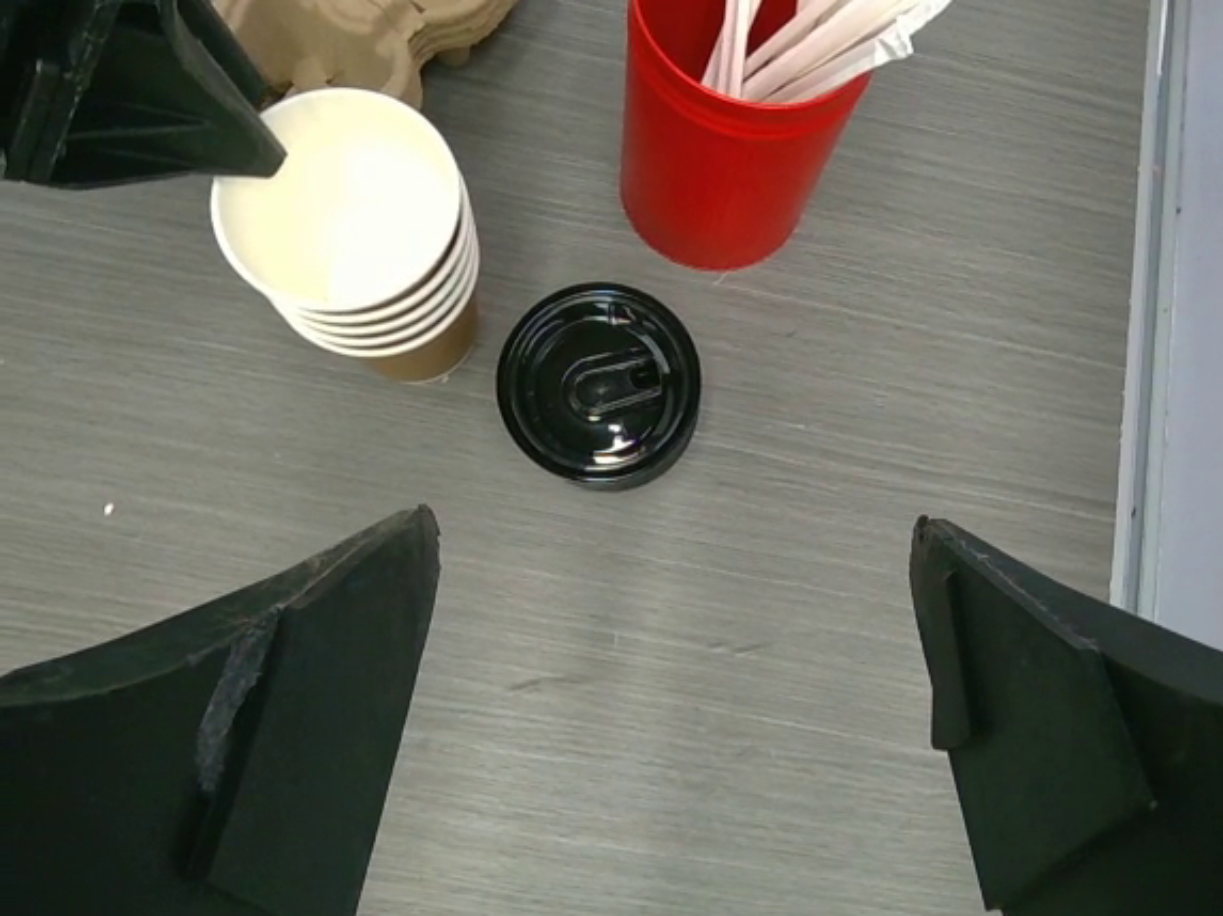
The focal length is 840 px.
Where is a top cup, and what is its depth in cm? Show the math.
Pixel: (348, 227)
Endpoints: (272, 298), (409, 107)
Apparent size = √((409 - 272)² + (298 - 107)²) = 235 px
True size ≈ 8.9 cm
Distance from the camera = focal length × true size / apparent size = 840 × 8.9 / 235 = 31.8 cm
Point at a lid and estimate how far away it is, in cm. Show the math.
Pixel: (600, 370)
Endpoints: (498, 376), (697, 393)
Apparent size = √((697 - 498)² + (393 - 376)²) = 200 px
True size ≈ 8.8 cm
Distance from the camera = focal length × true size / apparent size = 840 × 8.8 / 200 = 37.0 cm
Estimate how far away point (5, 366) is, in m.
0.417
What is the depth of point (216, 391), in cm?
42.5
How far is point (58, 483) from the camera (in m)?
0.407
